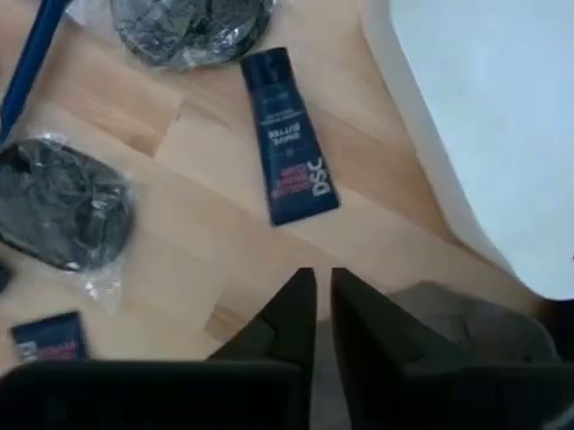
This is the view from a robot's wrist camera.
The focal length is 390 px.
| sideways offset of the blue razor from fingertips (millimetres; positive means left) | 162 |
| pre-approach fingertip alignment for the dark-blue tube (millimetres; positive means left and up) | 9, 18 |
| the blue razor height off gripper centerline, wrist view (millimetres; positive means up) | 52 |
| the wrapped dark tin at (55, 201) left/right of gripper | left |
